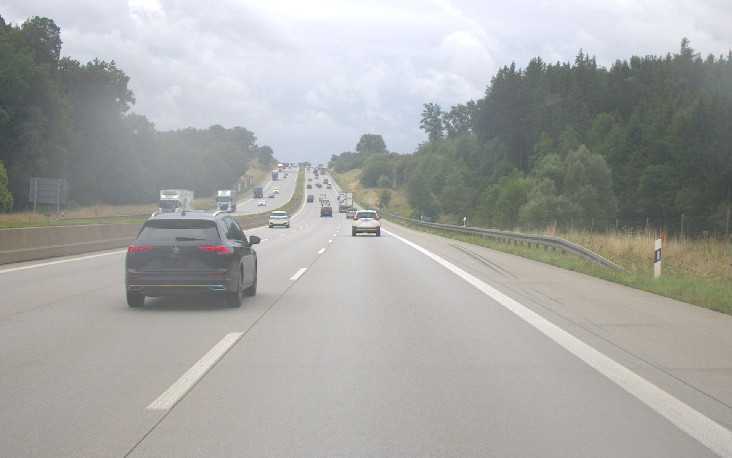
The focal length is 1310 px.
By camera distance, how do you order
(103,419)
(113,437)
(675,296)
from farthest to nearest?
(675,296), (103,419), (113,437)

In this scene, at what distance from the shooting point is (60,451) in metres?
8.20

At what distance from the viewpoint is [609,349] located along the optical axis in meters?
14.4

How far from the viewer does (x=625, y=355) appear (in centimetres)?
1388

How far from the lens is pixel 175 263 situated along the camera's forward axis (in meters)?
17.1

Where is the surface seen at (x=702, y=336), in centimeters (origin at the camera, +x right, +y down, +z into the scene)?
(418, 137, 1609)

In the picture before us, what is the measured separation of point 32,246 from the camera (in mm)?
38203

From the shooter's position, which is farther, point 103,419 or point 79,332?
point 79,332

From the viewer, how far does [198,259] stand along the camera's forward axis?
672 inches

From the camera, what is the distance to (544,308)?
20.3m

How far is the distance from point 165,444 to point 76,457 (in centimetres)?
65

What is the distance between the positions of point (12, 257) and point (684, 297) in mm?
20146

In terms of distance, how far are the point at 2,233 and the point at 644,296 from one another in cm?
1908

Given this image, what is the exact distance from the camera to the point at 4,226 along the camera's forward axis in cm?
3636

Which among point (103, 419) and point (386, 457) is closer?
point (386, 457)

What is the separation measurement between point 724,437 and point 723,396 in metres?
1.89

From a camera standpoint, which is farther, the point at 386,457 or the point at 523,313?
the point at 523,313

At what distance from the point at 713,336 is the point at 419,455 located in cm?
875

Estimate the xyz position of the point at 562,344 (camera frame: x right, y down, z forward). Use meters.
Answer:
(2.28, 1.37, 14.98)

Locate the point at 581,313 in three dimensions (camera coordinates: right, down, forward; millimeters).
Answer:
(3218, 1305, 19253)

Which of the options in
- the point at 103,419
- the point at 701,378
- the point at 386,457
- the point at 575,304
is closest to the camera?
the point at 386,457

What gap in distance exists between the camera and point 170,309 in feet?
63.5

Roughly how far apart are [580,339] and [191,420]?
23.5ft
